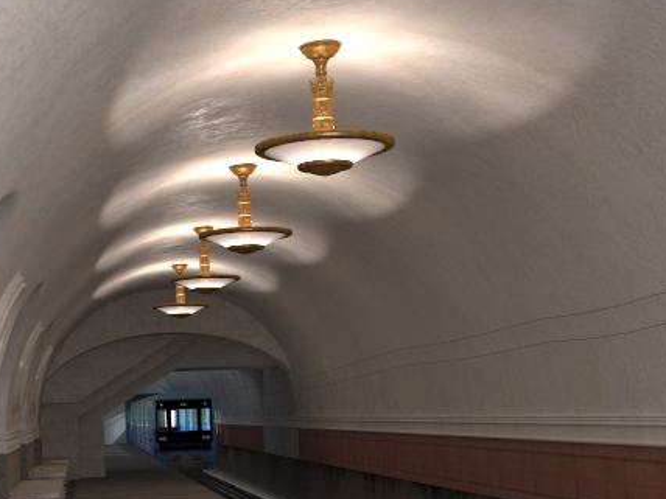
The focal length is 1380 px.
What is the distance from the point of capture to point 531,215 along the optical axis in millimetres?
12550

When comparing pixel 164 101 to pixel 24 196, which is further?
pixel 164 101

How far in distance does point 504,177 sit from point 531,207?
0.37m

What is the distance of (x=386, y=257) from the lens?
1735cm

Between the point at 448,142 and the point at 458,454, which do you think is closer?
the point at 448,142

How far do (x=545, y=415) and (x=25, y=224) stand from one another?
6.22 m

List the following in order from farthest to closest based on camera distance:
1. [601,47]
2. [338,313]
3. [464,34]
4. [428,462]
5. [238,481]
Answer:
[238,481] > [338,313] > [428,462] > [464,34] > [601,47]

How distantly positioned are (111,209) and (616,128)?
626 centimetres

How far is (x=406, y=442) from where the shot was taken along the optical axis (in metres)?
20.2

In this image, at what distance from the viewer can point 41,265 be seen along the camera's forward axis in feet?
43.8

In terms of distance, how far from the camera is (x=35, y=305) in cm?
1550

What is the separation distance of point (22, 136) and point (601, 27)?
3625 millimetres

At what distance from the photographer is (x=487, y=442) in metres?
16.3

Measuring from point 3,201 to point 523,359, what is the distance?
7.14 metres

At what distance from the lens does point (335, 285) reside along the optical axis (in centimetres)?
2081

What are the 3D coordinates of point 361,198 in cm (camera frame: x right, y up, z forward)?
(31, 56, 1554)

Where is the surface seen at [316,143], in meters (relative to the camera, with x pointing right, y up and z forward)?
(-0.12, 0.73, 9.73)

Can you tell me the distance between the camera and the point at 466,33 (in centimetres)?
969

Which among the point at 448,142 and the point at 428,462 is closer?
the point at 448,142

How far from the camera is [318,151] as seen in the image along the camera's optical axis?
9.81 metres

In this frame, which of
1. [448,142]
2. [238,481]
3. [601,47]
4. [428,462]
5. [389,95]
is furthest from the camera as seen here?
[238,481]

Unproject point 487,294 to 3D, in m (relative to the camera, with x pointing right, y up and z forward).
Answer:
(1.62, -0.49, 14.99)

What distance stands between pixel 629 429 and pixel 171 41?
5692 mm
